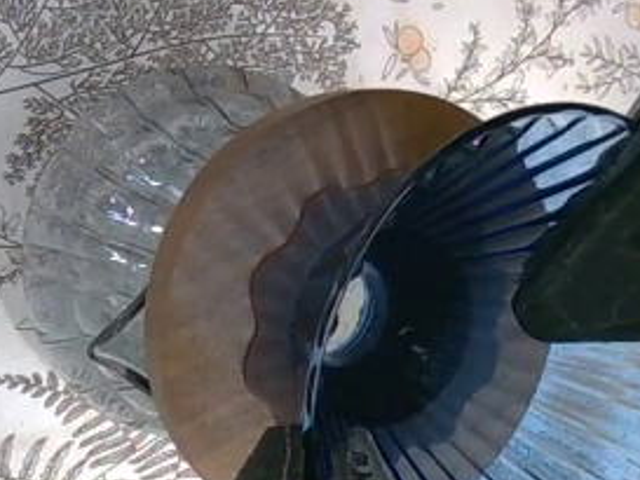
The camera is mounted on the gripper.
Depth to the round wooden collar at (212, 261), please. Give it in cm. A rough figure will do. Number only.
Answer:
18
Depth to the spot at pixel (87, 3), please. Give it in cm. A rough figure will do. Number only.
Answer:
26
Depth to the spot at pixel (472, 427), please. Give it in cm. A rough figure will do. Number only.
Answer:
19
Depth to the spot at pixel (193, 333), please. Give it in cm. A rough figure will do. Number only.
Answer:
18
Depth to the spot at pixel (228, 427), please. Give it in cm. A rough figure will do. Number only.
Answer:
18
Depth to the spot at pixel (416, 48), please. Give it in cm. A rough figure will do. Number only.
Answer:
32
